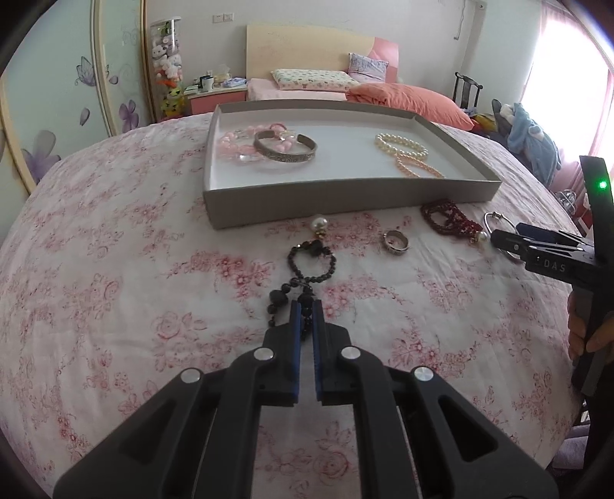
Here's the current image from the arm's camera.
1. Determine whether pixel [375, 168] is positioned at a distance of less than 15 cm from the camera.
No.
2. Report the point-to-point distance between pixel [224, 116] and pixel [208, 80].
Around 172.5 cm.
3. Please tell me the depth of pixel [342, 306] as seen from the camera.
Around 13.4 cm.
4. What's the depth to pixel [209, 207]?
Around 14.3 cm.
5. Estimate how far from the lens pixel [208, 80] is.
Around 136.9 cm.
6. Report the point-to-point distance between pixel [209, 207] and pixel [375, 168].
Around 17.5 cm.
